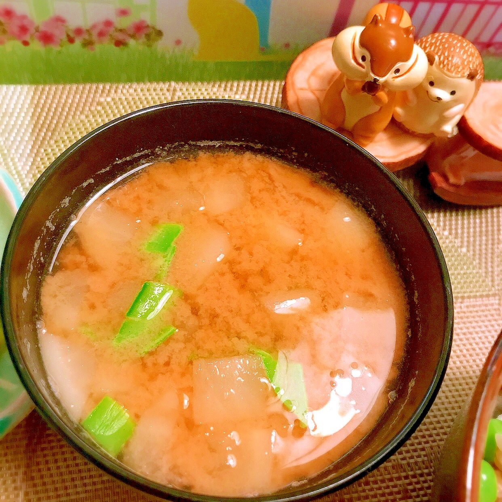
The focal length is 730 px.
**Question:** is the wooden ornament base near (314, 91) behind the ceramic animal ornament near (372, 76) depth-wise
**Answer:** Yes

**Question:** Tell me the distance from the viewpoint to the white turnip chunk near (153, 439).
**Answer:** Depth: 18 centimetres.

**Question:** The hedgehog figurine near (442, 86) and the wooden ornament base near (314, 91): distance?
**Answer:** I'd say 5 centimetres.

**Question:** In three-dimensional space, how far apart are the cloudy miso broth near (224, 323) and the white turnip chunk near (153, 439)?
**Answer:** Looks like 4 centimetres.

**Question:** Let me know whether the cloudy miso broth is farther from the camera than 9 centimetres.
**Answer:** Yes

